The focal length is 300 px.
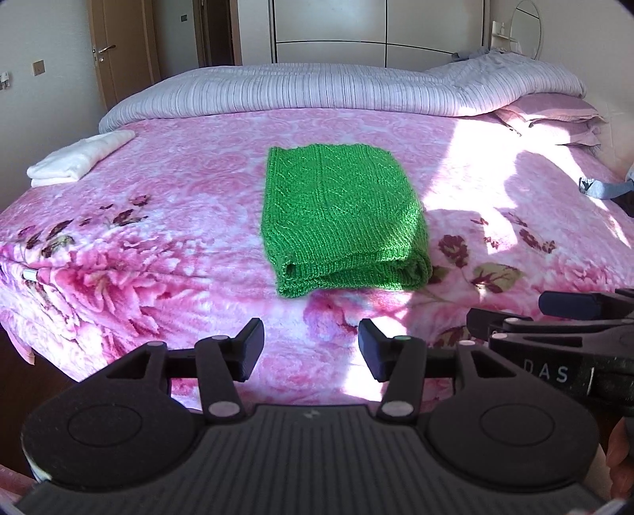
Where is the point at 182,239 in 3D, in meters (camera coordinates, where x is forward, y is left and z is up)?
(0.347, 0.162, 0.018)

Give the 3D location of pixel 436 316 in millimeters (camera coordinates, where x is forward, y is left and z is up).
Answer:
(277, -124, -63)

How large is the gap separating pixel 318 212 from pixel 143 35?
207.1 centimetres

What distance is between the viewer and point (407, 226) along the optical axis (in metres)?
0.30

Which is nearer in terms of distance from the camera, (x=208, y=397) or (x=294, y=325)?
(x=208, y=397)

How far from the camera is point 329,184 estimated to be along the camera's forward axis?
366 mm

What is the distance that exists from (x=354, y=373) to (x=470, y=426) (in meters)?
0.21

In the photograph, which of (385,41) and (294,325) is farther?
(385,41)

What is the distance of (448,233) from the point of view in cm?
37.2

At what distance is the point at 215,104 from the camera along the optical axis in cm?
83.1

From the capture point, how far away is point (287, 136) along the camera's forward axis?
2.216ft

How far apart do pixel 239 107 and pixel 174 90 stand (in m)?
0.25

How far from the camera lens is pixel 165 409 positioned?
56mm

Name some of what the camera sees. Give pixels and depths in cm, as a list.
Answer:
- bedspread (166,222): 37.7 cm
- folded white towel (79,162): 52.4 cm
- green sweater (340,214): 31.8 cm

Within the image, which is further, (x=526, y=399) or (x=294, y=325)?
(x=294, y=325)

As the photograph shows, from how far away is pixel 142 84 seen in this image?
58.74 inches

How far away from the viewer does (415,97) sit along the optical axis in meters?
0.81

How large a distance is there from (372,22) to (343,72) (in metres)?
1.09
